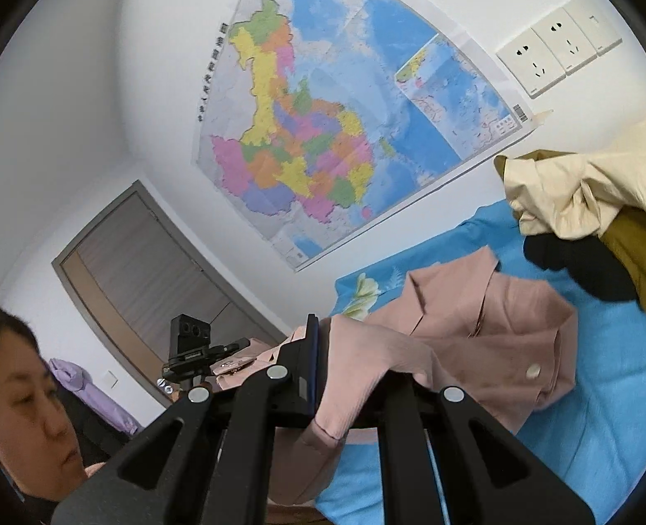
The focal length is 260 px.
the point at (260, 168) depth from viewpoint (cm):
72.2
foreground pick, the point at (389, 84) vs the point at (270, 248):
point at (389, 84)
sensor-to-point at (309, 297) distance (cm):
112.0
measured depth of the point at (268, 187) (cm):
76.5
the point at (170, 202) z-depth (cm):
143.8
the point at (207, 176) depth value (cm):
93.8
